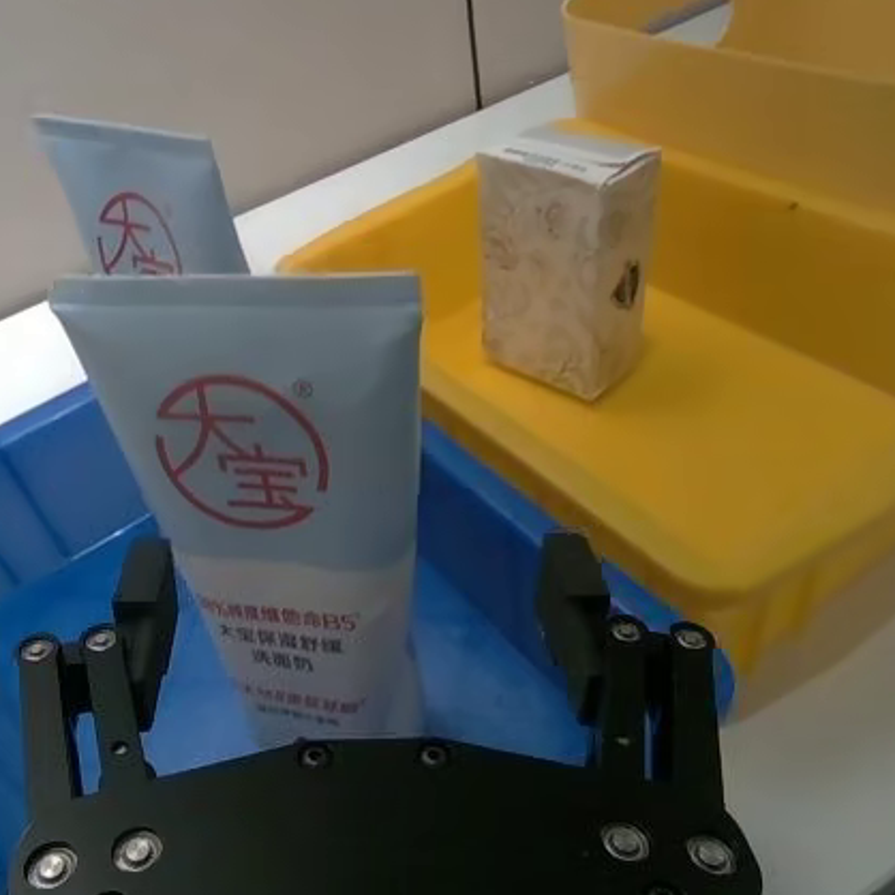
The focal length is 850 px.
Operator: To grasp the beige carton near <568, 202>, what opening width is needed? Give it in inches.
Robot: 2.5 inches
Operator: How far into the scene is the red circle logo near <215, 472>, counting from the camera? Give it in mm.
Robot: 169 millimeters
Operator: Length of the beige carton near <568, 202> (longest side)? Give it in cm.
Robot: 10.1 centimeters
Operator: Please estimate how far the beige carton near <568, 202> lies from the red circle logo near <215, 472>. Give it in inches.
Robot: 7.8 inches
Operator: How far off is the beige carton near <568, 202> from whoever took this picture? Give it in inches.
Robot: 12.0 inches
